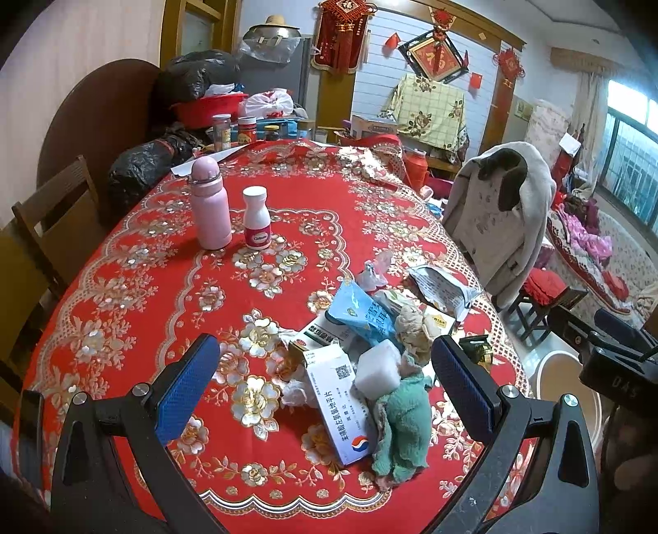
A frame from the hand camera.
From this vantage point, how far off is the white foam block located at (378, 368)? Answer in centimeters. 22.3 centimeters from the camera.
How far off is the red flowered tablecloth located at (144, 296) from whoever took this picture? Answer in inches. I'd say 13.3 inches.
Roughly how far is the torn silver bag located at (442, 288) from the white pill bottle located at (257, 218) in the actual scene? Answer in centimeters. The distance is about 33.1 centimeters.
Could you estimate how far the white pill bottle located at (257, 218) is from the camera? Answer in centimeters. It's roughly 41.3 centimeters from the lens.
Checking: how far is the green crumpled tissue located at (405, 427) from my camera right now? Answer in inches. 7.7 inches, roughly.
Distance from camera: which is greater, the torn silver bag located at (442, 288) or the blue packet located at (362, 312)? I think the torn silver bag.
